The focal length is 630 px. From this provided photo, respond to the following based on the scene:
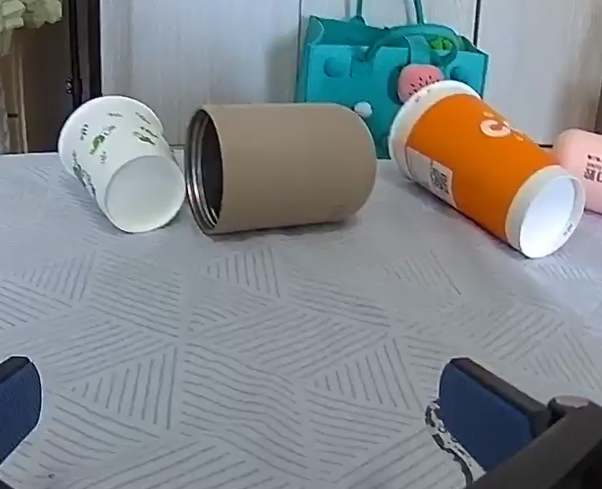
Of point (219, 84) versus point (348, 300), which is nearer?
point (348, 300)

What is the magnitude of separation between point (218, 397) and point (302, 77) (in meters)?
0.778

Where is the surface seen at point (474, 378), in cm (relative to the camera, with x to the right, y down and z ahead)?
(3.7, 2.9, 12.8)

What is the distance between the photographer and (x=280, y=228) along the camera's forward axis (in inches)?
15.09

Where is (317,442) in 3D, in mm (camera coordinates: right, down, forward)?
(7, 73, 224)

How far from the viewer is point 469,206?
1.338 ft

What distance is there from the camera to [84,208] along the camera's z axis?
38.9 centimetres

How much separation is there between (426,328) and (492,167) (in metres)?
0.137

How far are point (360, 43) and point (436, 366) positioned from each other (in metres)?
0.823

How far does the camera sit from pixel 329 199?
373mm

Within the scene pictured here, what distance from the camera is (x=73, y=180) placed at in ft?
1.403

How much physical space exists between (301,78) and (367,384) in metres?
0.761

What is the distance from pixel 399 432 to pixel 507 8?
1.081 meters

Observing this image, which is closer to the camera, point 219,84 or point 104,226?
point 104,226

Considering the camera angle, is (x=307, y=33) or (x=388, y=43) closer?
(x=388, y=43)

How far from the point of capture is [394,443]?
0.743 feet

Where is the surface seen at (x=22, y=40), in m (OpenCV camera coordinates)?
(-0.525, -0.388, 1.058)

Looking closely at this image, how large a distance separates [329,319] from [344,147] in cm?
11.6

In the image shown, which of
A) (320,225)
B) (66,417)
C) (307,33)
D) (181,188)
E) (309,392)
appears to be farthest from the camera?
(307,33)

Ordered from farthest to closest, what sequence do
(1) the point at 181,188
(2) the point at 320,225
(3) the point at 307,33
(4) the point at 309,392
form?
(3) the point at 307,33
(2) the point at 320,225
(1) the point at 181,188
(4) the point at 309,392

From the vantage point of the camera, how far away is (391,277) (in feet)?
1.138

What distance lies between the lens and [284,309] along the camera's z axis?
30.7 centimetres

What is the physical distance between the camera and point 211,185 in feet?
1.245
